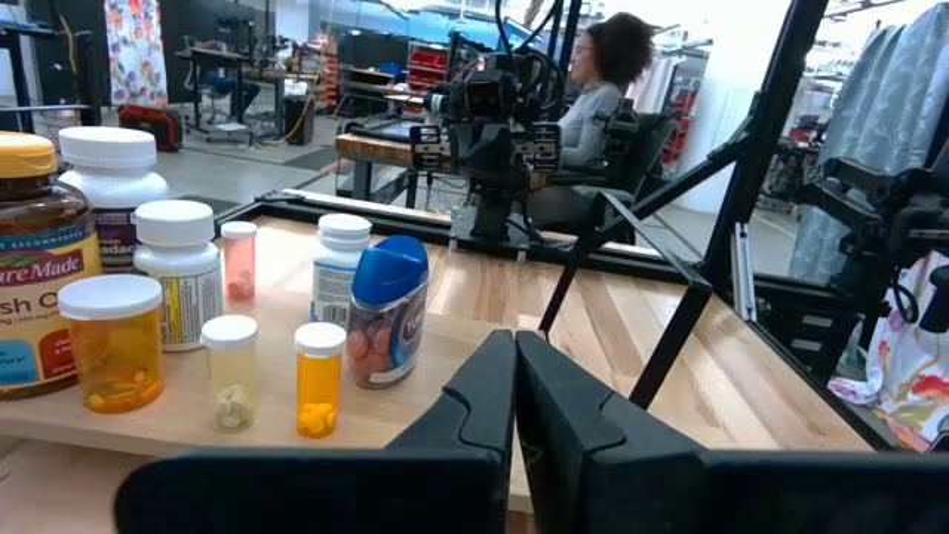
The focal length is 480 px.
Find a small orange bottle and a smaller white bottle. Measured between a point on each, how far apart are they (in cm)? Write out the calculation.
Small orange bottle: pixel (321, 335), depth ~ 25.6 cm
Smaller white bottle: pixel (175, 252), depth ~ 30.0 cm
Offset in the image plane ~ 11.6 cm
Depth offset = 30.0 - 25.6 = 4.4 cm
Straight-line distance = sqrt(offset in the image plane**2 + depth offset**2) = sqrt(11.6**2 + 4.4**2) = 12.4 cm
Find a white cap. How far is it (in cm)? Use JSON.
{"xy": [107, 297], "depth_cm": 24.6}
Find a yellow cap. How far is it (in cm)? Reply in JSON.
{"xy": [27, 150], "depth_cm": 23.7}
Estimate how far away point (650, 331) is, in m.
0.56
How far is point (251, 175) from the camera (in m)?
3.86
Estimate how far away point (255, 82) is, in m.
4.88
